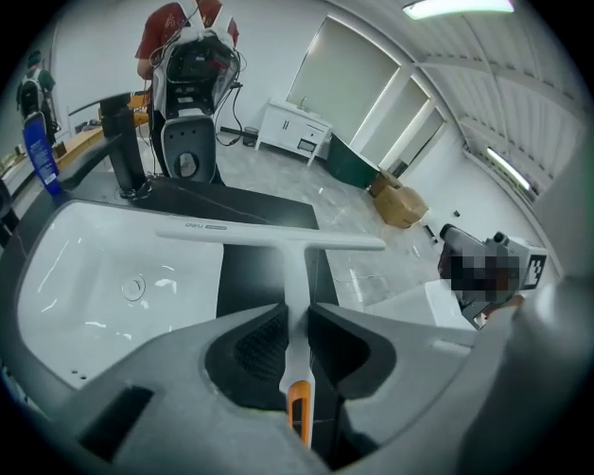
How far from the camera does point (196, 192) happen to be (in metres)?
0.26

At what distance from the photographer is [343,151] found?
6.954ft

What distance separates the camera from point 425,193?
11.698ft

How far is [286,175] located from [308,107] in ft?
4.88

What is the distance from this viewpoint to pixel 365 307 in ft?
3.81

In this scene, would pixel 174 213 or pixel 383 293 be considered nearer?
pixel 174 213

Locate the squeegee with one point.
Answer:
(293, 255)

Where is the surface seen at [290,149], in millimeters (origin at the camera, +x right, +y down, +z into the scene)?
(-99, -1450, 2115)

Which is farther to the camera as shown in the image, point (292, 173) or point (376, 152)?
point (376, 152)

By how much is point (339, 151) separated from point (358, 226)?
1.35 meters

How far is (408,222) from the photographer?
7.846ft

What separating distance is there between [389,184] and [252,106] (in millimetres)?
2907

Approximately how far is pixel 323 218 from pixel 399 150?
114.51 inches

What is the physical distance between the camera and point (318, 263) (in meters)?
0.26

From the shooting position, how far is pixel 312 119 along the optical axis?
1751 millimetres

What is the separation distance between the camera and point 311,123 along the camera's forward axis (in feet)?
5.89

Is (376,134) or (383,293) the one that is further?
(376,134)

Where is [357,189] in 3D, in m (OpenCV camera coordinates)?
(1.196, -0.948, 2.643)
